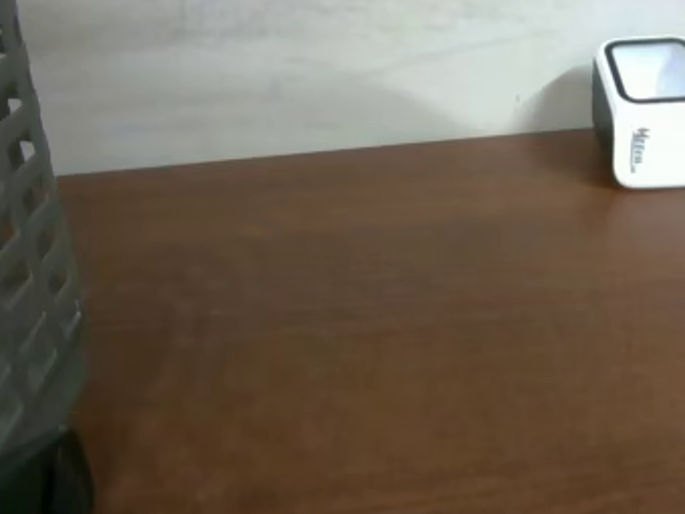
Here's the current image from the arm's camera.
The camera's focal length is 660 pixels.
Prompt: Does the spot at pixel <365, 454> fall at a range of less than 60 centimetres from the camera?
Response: Yes

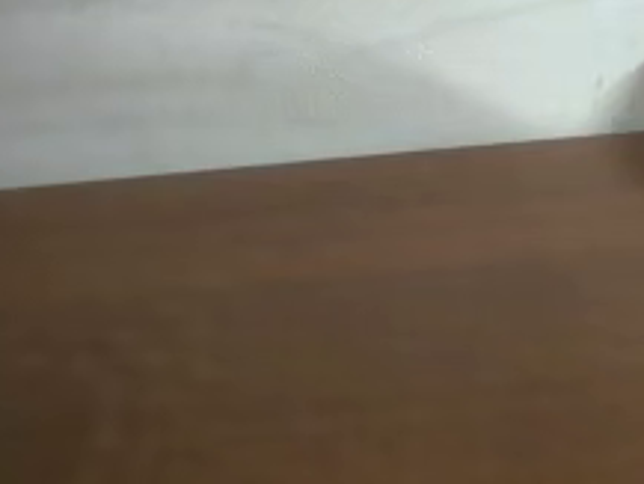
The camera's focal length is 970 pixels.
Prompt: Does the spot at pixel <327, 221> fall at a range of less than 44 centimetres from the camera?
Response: No

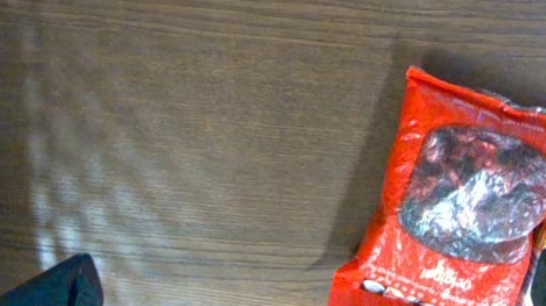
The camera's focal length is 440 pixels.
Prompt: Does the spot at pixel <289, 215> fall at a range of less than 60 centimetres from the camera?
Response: Yes

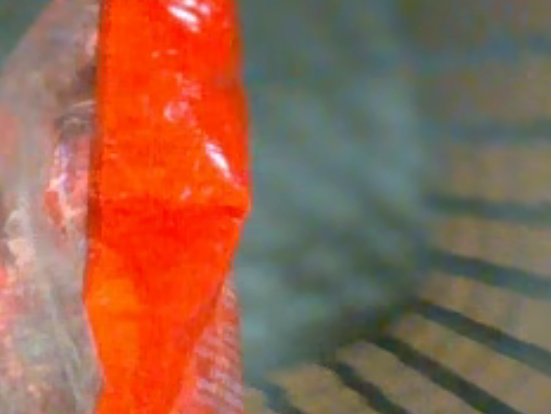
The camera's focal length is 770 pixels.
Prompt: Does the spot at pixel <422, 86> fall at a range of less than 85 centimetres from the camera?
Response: Yes

